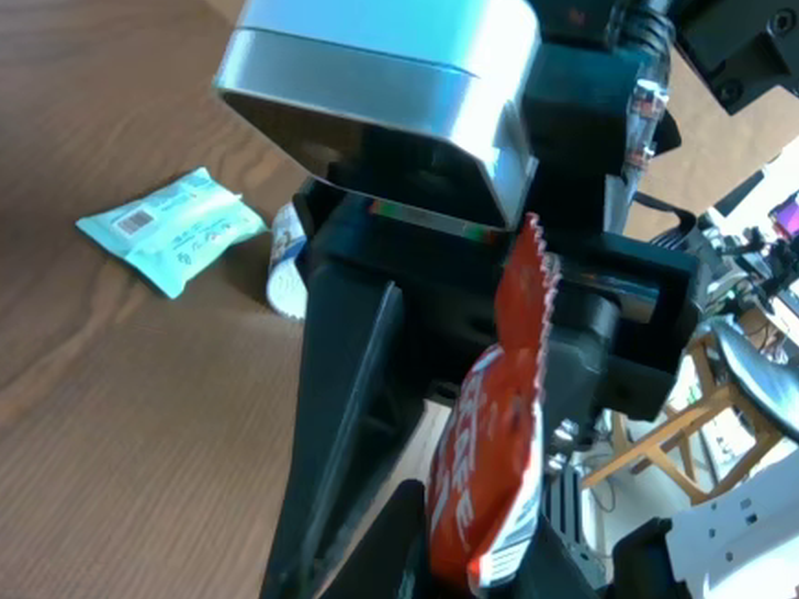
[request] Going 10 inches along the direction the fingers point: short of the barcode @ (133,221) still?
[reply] yes
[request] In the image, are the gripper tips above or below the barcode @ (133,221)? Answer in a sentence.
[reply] The gripper tips appear below the barcode @ (133,221) in the image.
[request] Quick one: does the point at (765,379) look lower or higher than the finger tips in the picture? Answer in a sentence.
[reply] The point at (765,379) is higher in the picture.
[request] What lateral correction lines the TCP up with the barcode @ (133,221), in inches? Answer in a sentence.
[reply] The side offset from the fingertips to the barcode @ (133,221) works out to 9.9 inches to the left.
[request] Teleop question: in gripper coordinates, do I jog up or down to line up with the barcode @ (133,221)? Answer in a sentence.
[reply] In the gripper frame, pointing straight at the barcode @ (133,221) requires the gripper to move down.
